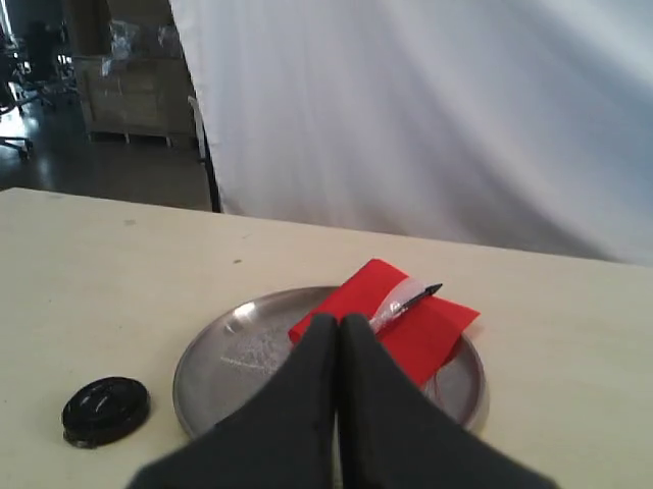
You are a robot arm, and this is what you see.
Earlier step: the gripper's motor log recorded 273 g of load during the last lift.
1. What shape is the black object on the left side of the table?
It is round and fairly flat, like a thick disc.
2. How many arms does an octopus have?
Eight
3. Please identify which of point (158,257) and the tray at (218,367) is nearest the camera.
The tray at (218,367).
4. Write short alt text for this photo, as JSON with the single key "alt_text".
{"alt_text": "A round metal dish holding a red item on a pale table, with a small black object to its left and a white sheet hanging behind."}
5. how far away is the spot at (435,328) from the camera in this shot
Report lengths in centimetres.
47.4 cm.
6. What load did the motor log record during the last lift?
273 g
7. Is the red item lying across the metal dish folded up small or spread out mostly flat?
Spread out mostly flat
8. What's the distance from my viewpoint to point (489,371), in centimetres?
44.3 cm.
